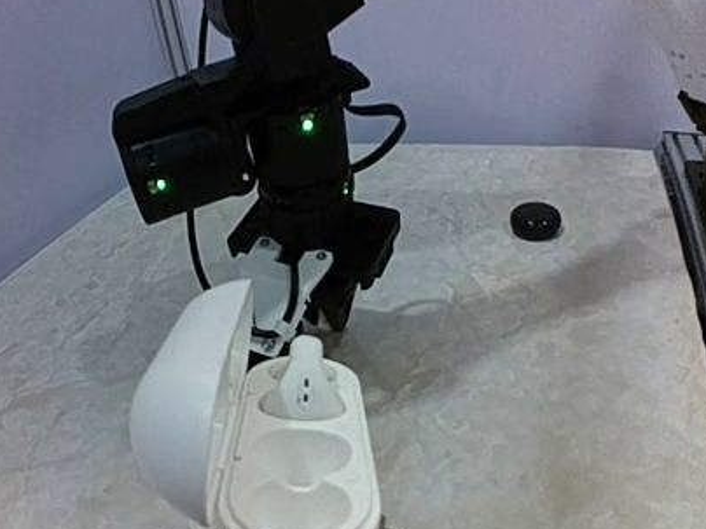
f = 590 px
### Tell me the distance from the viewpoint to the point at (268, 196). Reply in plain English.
The point at (268, 196) is at a depth of 34.7 cm.

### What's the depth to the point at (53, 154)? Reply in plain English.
The point at (53, 154) has a depth from the camera of 69.2 cm.

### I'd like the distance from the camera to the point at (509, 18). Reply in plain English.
The picture puts the point at (509, 18) at a depth of 71.2 cm.

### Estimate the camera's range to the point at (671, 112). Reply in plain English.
Seen from the camera, the point at (671, 112) lies at a depth of 69.6 cm.

